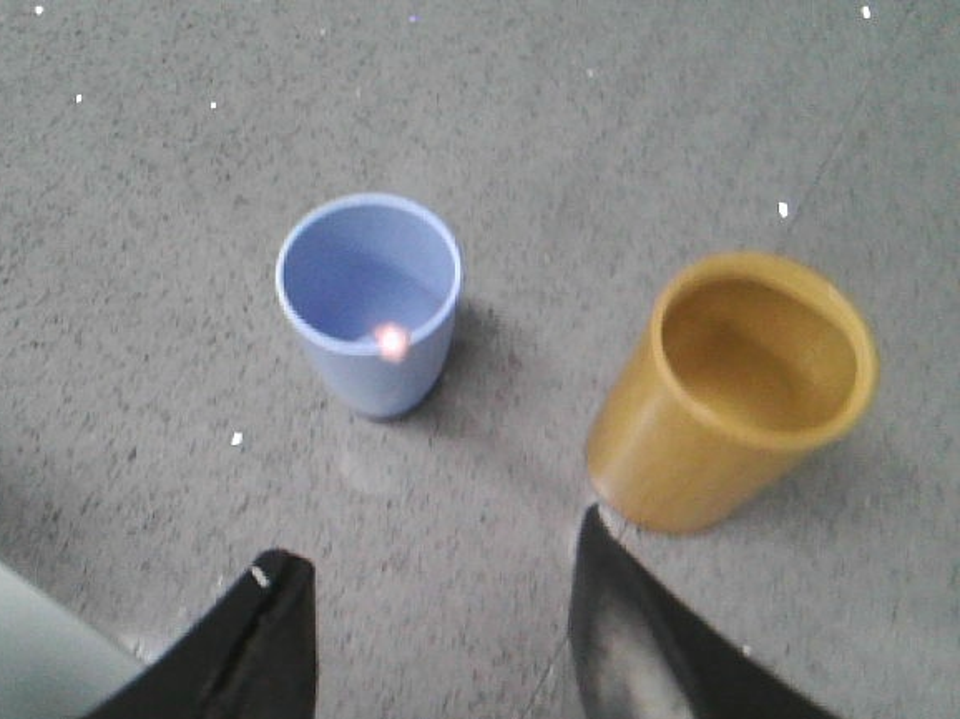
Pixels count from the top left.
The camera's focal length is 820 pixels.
(1) Could you work out how far sideways the hand must move to line up with the blue cup? Round it. Spell it out.
Solution: Left by one inch.
(2) What is the remaining forward travel for the fingers to reach the blue cup? Round it. Spell it out.
Solution: Eleven inches.
